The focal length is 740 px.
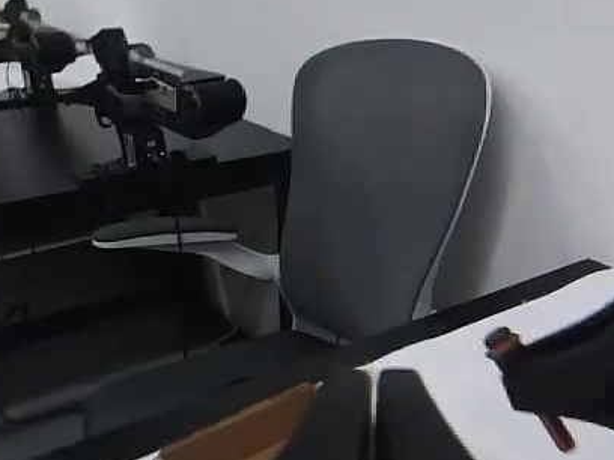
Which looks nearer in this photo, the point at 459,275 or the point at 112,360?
the point at 459,275

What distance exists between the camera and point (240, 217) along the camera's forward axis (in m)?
1.47

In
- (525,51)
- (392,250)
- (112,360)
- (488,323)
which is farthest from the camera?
(112,360)

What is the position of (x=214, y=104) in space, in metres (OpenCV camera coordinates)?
(-0.142, -0.194, 1.161)

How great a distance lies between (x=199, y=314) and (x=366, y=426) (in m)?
2.13

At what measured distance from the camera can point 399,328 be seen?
2.569 ft

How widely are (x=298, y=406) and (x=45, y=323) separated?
1656 mm

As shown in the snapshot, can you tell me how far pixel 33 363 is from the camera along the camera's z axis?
2085 millimetres

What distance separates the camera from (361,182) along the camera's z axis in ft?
3.72

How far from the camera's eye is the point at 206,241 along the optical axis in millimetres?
1319

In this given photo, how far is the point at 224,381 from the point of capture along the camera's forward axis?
4.065ft

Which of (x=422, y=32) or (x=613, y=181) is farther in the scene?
(x=422, y=32)

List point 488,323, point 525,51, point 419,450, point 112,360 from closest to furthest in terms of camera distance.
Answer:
point 419,450 < point 488,323 < point 525,51 < point 112,360

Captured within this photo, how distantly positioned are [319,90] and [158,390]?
21.90 inches

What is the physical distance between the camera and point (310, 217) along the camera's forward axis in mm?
1263

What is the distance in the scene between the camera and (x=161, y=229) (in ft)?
4.22

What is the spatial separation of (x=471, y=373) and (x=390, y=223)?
0.41 metres

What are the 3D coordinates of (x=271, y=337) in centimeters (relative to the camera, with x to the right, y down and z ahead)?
(-6.3, 19.5, 135.7)

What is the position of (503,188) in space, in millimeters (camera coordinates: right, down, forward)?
(279, -59, 1037)

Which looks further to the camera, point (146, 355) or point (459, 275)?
point (146, 355)

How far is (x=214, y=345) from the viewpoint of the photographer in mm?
2046

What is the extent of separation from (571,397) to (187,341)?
1.85 m

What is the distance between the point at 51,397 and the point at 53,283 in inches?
20.14
